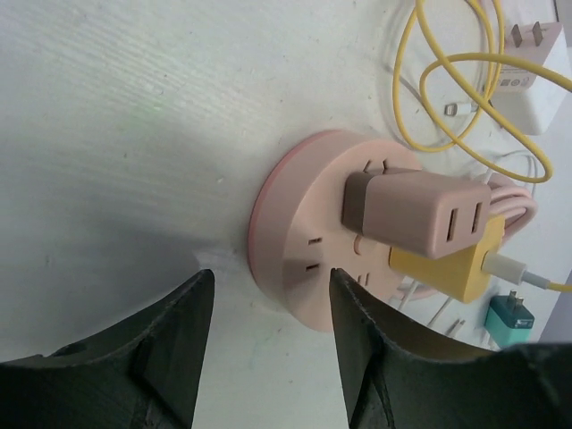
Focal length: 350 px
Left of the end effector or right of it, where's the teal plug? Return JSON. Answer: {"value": "right"}
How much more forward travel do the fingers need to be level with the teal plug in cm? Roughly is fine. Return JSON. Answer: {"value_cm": 7}
